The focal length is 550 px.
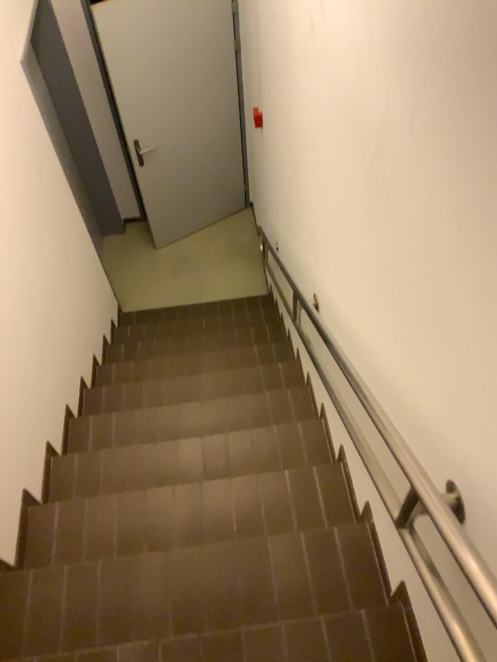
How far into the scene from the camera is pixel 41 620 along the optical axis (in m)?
1.58

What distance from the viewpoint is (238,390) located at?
2.84m

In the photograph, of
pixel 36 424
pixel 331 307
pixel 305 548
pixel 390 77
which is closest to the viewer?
pixel 390 77

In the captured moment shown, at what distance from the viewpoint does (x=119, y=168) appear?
172 inches

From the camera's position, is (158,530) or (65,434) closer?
(158,530)

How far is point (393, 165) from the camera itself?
1.08 m

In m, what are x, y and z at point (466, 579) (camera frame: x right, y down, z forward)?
(0.41, 0.48, 1.03)

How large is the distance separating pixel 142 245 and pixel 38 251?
233 cm

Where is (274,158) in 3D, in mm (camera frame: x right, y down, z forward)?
(144, -889, 2924)

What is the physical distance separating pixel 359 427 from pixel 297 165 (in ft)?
3.63

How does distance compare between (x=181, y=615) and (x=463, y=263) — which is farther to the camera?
(x=181, y=615)

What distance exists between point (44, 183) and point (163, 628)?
81.7 inches

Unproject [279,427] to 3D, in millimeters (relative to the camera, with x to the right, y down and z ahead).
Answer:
(143, 455, 2430)

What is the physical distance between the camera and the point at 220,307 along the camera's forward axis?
13.5ft

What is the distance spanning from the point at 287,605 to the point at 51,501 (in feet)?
3.49

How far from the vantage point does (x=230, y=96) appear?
4129 mm

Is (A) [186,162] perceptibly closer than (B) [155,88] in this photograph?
No

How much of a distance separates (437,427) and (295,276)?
1.80m

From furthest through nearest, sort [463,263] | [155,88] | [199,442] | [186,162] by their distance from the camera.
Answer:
[186,162] > [155,88] > [199,442] > [463,263]

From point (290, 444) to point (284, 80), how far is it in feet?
4.91

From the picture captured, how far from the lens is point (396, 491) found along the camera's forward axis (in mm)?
1273

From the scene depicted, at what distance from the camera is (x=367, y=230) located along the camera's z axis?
1.33m

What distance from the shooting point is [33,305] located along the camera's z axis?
2332 millimetres
